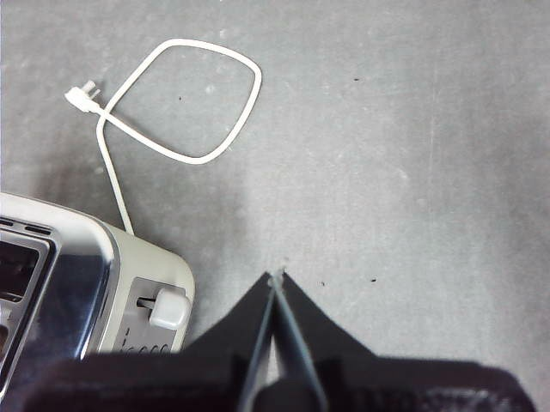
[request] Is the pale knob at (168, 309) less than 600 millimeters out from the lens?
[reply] Yes.
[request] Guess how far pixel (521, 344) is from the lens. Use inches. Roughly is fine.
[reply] 15 inches.
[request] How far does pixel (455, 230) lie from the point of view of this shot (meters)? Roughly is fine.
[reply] 0.42 meters.
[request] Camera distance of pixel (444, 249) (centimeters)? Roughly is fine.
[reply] 41 centimeters.
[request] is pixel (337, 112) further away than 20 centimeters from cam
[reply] Yes.
